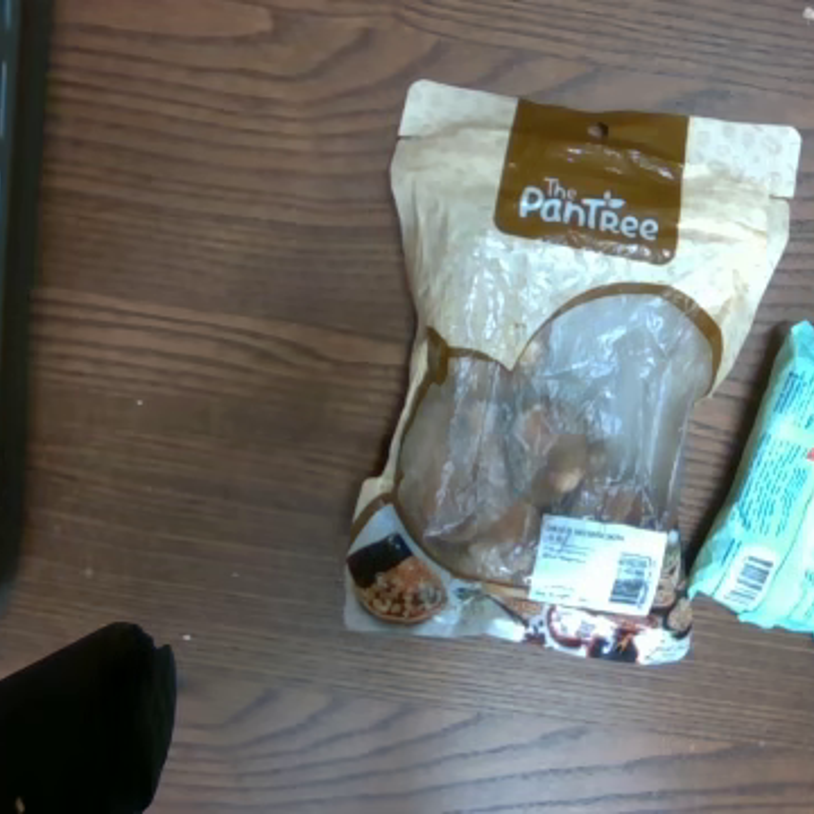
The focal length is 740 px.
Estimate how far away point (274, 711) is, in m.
0.327
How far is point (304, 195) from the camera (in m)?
0.301
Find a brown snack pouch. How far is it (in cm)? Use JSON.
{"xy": [595, 222], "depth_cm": 27.8}
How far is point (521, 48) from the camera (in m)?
0.298
